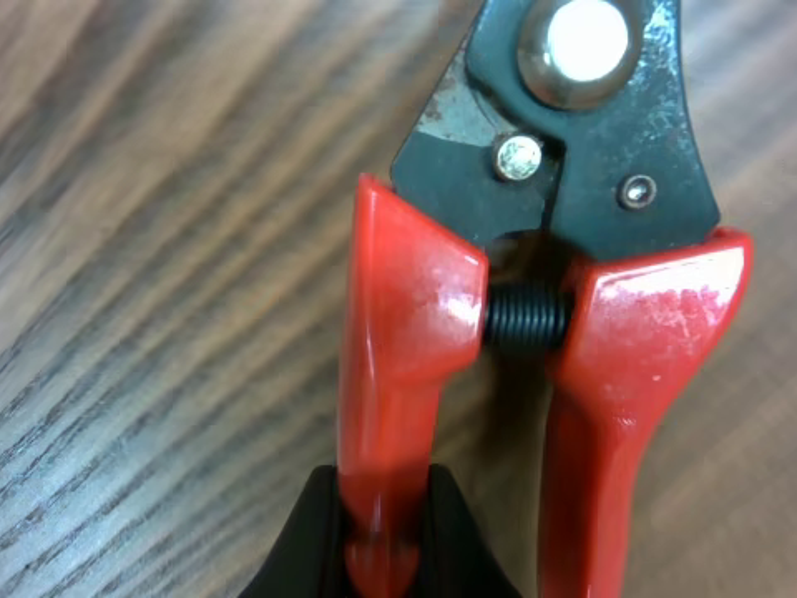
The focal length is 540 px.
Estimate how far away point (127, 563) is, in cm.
10.7
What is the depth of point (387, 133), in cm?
8.1
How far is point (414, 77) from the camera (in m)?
0.08
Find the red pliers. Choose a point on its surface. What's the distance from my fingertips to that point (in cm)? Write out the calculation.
Where the fingertips would meet: at (380, 492), depth: about 9.5 cm
Red pliers: at (548, 150), depth: about 7.0 cm
Ahead = object depth - fingertip depth = 7.0 - 9.5 = -2.5 cm
Right of the fingertips: about 2.2 cm
Down from the fingertips: about -5.3 cm
Distance = sqrt(ahead^2 + right^2 + down^2) = sqrt((-2.5)^2 + 2.2^2 + (-5.3)^2) = 6.3 cm
